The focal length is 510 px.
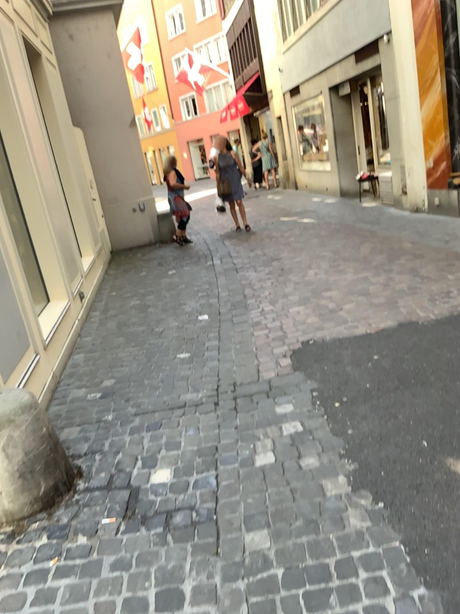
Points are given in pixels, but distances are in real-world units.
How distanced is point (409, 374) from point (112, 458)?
5.32 ft

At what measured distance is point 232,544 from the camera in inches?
73.5

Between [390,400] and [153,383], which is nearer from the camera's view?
[390,400]

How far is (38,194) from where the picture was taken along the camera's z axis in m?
4.42

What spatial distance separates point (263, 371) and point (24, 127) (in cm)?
310

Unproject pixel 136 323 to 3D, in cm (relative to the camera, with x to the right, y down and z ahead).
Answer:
(-86, 17, 466)

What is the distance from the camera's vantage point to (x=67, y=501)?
7.40 ft

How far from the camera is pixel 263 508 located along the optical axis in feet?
6.63

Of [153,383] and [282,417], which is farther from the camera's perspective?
[153,383]

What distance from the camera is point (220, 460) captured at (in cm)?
238

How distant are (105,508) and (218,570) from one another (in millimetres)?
639

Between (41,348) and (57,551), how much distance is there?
60.3 inches

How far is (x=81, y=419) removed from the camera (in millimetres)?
2988

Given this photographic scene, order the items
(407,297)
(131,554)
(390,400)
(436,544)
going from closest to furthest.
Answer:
(436,544)
(131,554)
(390,400)
(407,297)

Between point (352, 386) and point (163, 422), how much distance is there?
1055mm

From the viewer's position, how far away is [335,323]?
378cm

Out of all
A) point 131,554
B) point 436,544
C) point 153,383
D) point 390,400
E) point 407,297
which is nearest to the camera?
point 436,544

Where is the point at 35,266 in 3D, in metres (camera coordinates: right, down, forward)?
(-1.54, -0.31, 4.05)

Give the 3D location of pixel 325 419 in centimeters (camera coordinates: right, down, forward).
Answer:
(47, 57, 254)

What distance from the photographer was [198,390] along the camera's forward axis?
313 cm

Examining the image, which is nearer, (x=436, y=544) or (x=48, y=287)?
(x=436, y=544)

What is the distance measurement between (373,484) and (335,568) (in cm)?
43

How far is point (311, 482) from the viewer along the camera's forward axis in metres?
2.11
